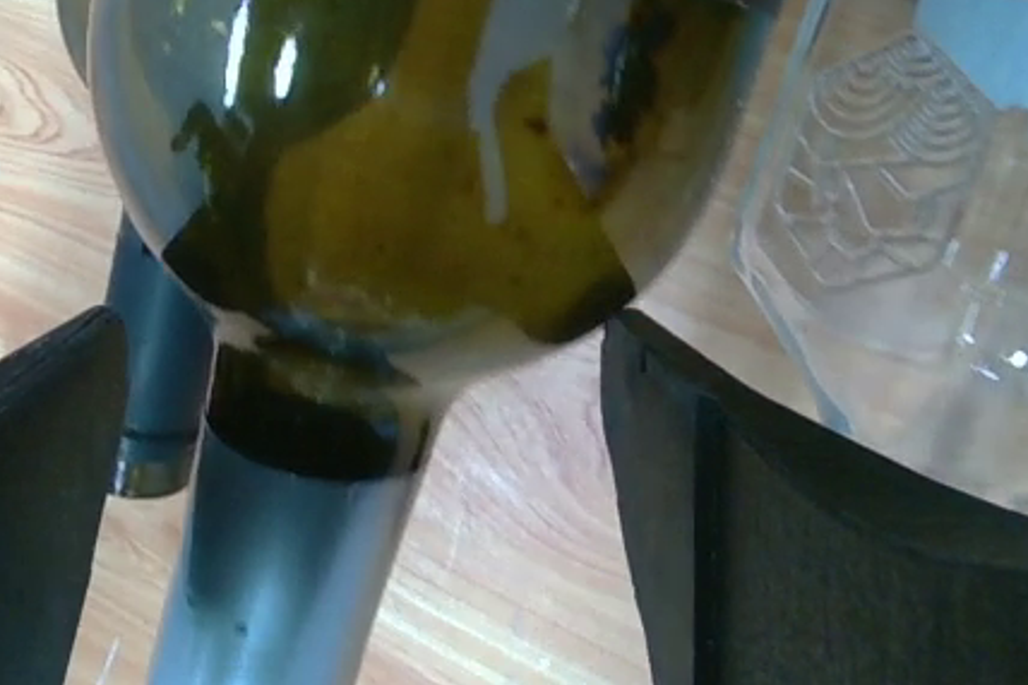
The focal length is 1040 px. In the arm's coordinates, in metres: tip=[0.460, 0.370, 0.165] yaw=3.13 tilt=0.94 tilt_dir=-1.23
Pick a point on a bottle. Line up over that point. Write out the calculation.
Bottle: pixel (423, 70)
Where the gripper would land: (362, 333)
Gap right in the image ≈ 0.033 m
Gap up in the image ≈ 0.031 m
Image right, in the arm's axes = (cos(yaw), sin(yaw)) = (cos(3.13), sin(3.13)) = (-1.000, 0.012)
Image up, in the arm's axes = (-sin(yaw), cos(yaw)) = (-0.012, -1.000)
Move = gap right * image right + gap up * image up = 0.033 * (-1.000, 0.012) + 0.031 * (-0.012, -1.000) = (-0.033, -0.031) m
Goal = tip + move = (0.460, 0.370) + (-0.033, -0.031) = (0.427, 0.339) m
Distance to move = sqrt((-0.033)^2 + (-0.031)^2) = 0.045 m
Lined up before moving (within 0.02 m)? 0.045 >= 0.02, so no
